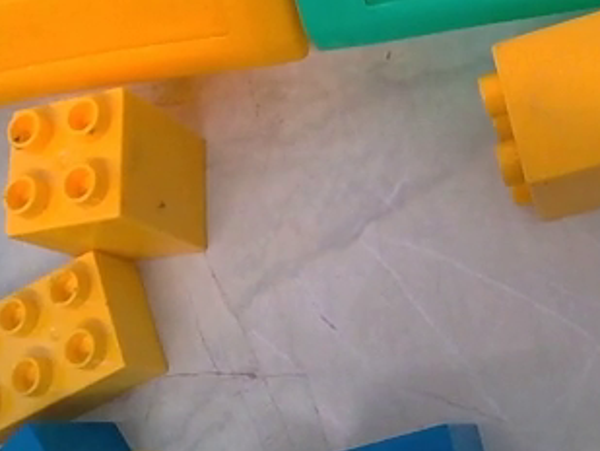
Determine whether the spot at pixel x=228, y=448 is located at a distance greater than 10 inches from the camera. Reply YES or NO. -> NO.
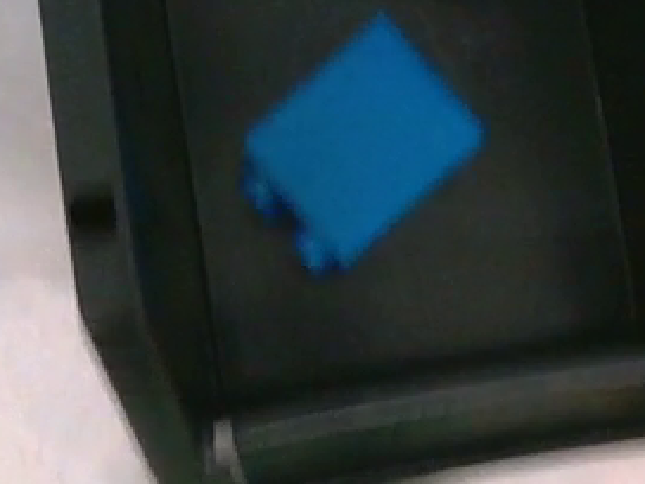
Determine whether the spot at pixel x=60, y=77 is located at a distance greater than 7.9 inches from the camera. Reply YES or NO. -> NO.
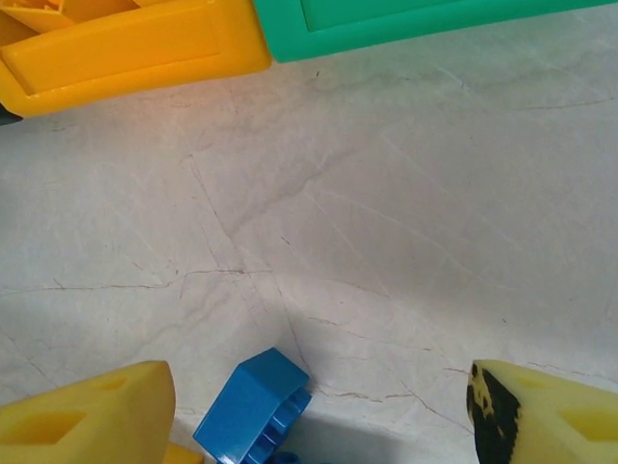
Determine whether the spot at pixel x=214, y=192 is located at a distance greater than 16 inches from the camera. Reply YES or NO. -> NO.
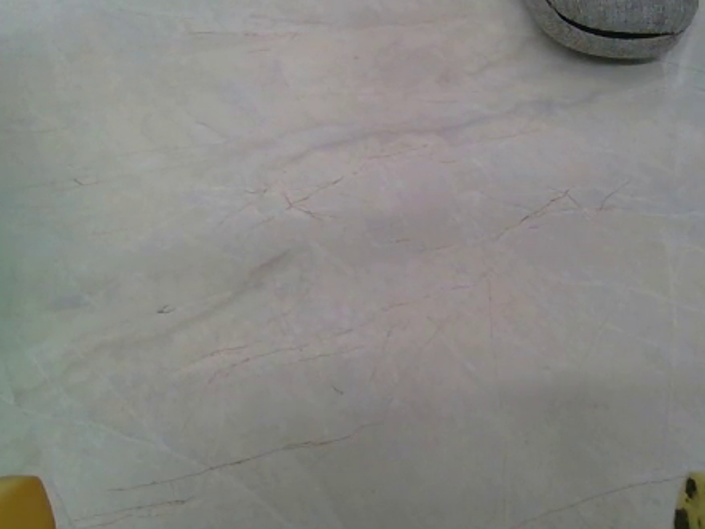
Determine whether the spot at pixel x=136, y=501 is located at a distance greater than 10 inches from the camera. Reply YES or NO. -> NO.
